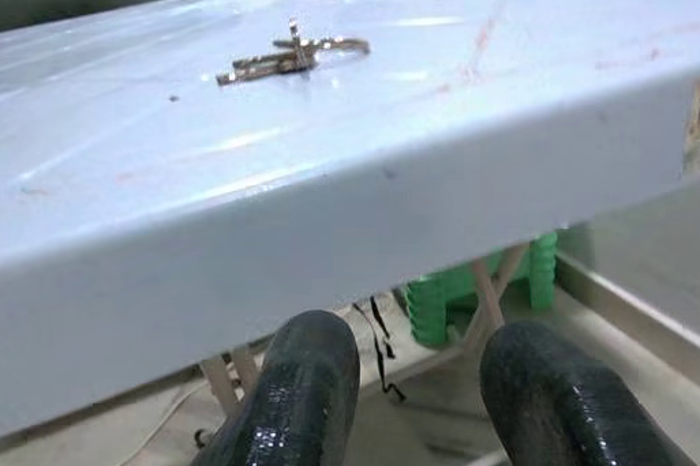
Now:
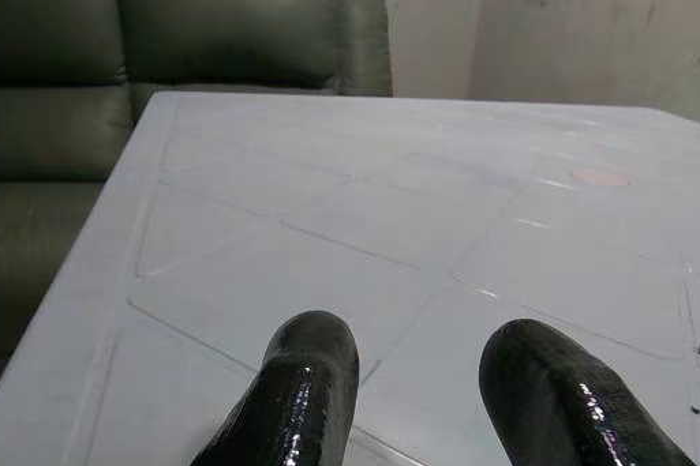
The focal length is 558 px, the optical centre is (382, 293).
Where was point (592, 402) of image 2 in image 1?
on the gripper
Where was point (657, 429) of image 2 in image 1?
on the gripper
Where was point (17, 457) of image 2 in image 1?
out of view
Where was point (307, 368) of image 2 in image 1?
on the gripper
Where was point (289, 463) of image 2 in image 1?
on the gripper
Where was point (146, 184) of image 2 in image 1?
out of view
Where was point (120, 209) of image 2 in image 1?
out of view
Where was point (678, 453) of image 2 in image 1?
on the gripper
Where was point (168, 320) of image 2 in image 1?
out of view
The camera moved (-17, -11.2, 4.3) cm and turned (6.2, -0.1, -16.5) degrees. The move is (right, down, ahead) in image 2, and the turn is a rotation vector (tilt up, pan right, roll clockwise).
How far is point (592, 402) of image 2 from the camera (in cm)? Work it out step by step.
Same point in image 1: it moves with the camera, so can't triangulate
Estimated depth ~ 7.0 cm
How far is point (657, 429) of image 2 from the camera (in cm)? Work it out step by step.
Same point in image 1: it moves with the camera, so can't triangulate
Estimated depth ~ 6.8 cm
